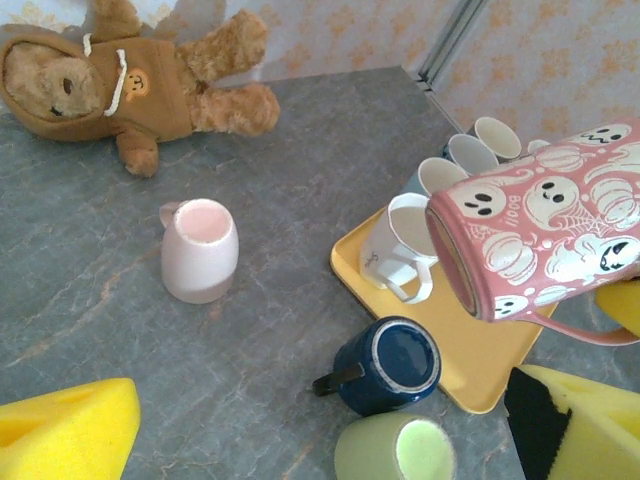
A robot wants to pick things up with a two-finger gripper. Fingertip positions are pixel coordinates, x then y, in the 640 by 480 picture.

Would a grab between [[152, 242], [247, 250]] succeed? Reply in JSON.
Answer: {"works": true}

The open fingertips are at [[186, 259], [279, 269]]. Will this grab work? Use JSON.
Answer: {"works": false, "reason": "finger_hits_object"}

